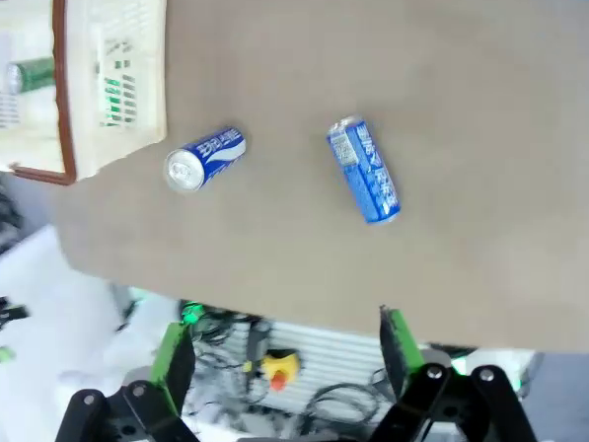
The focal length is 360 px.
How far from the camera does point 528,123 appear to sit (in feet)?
1.228

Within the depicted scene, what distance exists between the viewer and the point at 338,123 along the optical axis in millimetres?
420

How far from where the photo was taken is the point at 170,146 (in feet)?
1.679

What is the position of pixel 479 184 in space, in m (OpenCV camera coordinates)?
(0.240, -0.048, 0.420)

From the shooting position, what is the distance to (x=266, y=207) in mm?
514

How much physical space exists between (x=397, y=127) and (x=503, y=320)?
1.150ft

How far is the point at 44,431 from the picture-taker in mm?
1173

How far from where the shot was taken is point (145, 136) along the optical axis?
440 mm

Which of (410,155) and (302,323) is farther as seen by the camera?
(302,323)

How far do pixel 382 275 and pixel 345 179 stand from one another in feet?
0.562

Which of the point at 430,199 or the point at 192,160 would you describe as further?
the point at 430,199

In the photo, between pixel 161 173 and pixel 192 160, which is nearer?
pixel 192 160

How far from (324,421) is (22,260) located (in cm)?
147.7

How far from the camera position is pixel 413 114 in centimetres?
40.7

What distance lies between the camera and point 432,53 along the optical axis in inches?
14.70

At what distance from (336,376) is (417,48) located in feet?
2.427

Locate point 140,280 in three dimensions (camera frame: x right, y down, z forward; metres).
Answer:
(-0.306, 0.117, 0.660)

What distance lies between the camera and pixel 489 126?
0.389 metres

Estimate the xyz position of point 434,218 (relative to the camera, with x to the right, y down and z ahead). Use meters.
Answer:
(0.188, -0.004, 0.457)

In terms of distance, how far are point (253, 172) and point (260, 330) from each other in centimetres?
43.8

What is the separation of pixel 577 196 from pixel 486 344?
0.932 ft
